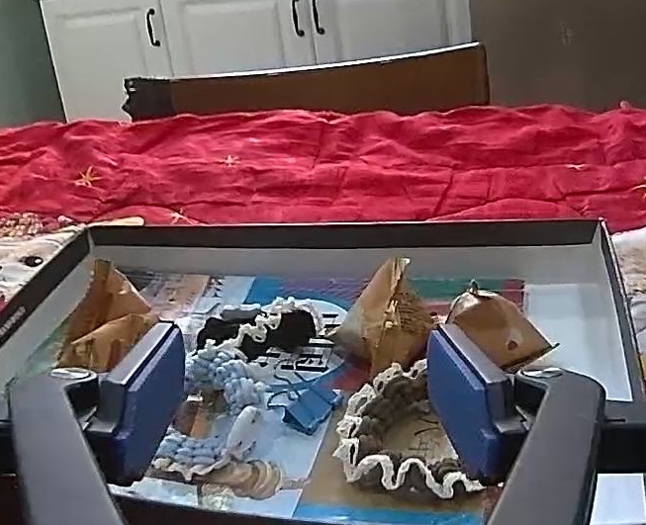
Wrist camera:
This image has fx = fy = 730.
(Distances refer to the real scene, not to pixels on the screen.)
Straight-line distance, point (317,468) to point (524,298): 15 cm.
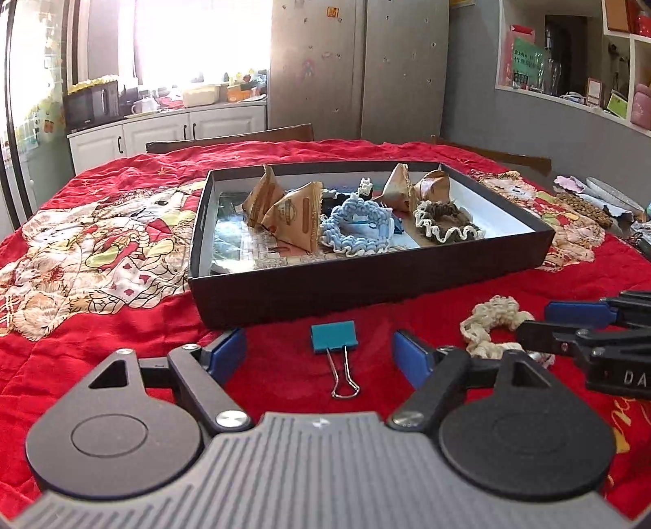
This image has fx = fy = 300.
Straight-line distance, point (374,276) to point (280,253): 9 cm.
